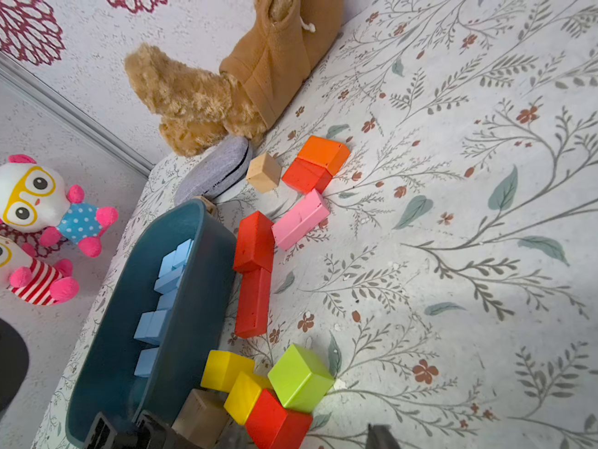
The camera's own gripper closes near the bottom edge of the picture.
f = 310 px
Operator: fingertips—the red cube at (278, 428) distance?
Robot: 11.8 centimetres
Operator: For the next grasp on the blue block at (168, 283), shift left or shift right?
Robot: left
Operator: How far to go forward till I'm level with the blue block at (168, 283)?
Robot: 27.3 centimetres
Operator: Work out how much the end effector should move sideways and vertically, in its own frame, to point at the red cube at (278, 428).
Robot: 2.0 centimetres left, then 9.0 centimetres down
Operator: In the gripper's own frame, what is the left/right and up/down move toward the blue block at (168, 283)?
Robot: 17.7 centimetres left, then 9.9 centimetres down
